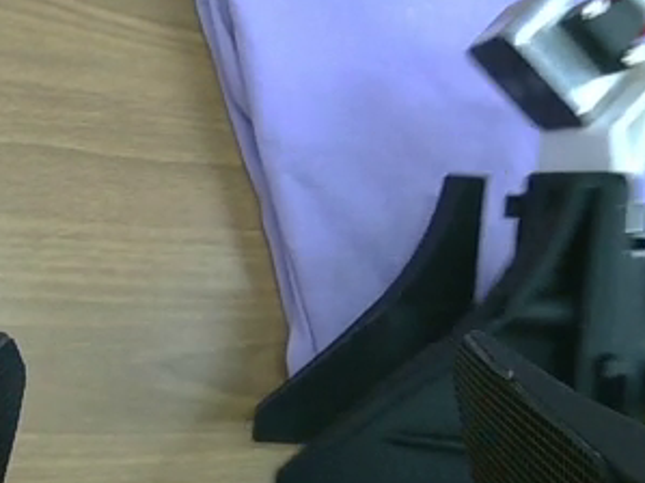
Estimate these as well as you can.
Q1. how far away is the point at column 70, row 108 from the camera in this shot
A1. 314mm.

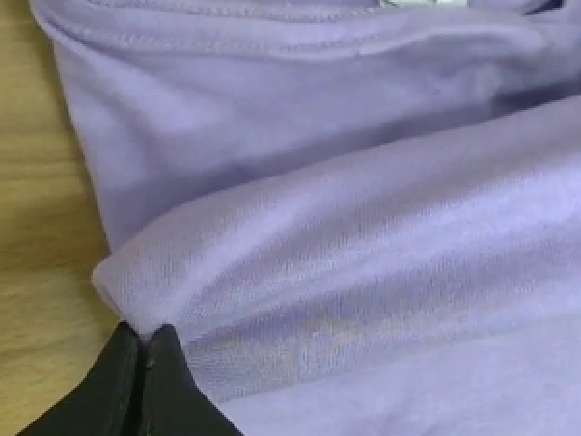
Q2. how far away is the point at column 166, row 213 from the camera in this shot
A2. 168mm.

